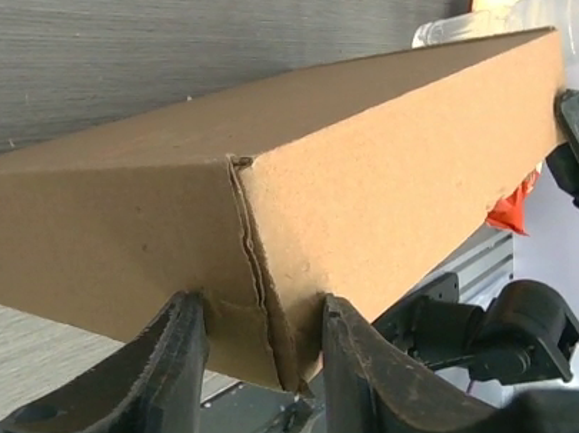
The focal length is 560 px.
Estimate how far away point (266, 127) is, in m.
0.159
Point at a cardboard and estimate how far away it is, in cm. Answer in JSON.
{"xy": [275, 193], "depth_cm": 12.9}
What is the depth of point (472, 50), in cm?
26.7
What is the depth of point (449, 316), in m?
0.530
